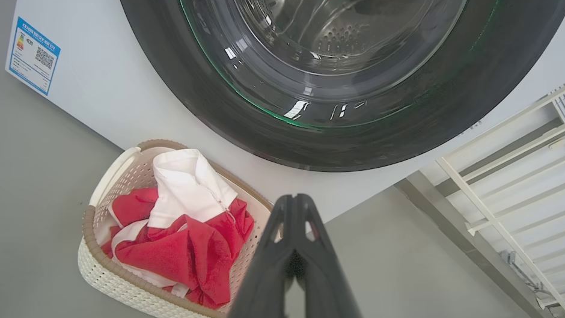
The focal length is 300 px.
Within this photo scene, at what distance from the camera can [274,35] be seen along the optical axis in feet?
1.365

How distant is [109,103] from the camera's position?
47.5cm

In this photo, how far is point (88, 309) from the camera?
399mm

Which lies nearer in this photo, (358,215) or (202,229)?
(202,229)

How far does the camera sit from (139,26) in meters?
0.353

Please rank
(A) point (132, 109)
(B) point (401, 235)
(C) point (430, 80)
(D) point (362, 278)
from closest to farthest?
(C) point (430, 80) < (A) point (132, 109) < (D) point (362, 278) < (B) point (401, 235)

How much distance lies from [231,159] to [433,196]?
1351 millimetres

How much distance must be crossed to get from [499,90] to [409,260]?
0.938 meters

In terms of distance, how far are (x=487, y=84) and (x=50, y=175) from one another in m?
0.620

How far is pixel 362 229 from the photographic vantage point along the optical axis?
0.991 metres

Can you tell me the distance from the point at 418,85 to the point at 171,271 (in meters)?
0.400

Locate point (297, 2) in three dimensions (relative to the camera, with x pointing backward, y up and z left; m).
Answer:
(-0.393, 0.214, -0.021)

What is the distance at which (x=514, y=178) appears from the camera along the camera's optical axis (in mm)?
1420

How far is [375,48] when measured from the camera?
1.270 feet

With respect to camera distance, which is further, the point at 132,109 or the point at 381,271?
the point at 381,271

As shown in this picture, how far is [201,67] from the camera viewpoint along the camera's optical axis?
0.375 metres

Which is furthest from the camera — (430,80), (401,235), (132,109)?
(401,235)

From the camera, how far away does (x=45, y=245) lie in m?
0.407

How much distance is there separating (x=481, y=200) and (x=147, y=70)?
5.634ft

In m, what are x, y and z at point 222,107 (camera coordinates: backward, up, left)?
(-0.402, 0.070, 0.081)

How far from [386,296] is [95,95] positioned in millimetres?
899

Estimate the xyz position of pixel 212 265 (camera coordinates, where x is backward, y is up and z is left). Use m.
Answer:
(-0.439, -0.158, 0.103)
